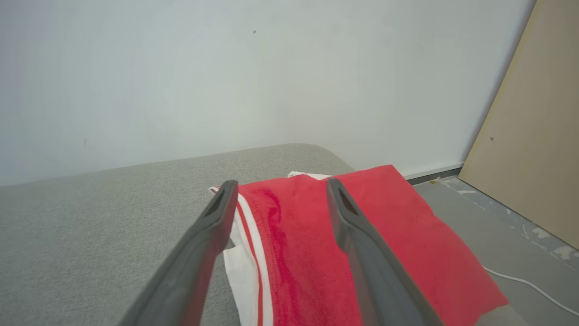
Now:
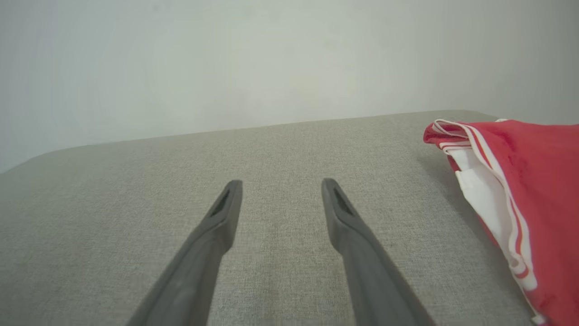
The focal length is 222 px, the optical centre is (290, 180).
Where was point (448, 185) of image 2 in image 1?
hidden
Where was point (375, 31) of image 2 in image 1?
[211, 66]
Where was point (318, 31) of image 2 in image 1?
[145, 58]
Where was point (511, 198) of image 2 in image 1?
[262, 285]
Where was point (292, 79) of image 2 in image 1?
[120, 110]
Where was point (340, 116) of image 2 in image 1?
[189, 150]
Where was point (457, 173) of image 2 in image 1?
[224, 252]
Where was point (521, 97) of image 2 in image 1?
[350, 131]
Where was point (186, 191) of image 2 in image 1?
out of view
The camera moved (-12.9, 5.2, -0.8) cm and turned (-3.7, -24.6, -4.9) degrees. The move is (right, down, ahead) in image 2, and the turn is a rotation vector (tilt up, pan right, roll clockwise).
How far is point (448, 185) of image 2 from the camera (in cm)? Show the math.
In image 1: hidden, so can't triangulate
Estimated depth ≈ 23.5 cm
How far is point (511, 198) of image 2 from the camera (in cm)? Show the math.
In image 1: (262, 285)
Lens distortion: too large to triangulate
Estimated depth ≈ 16.6 cm
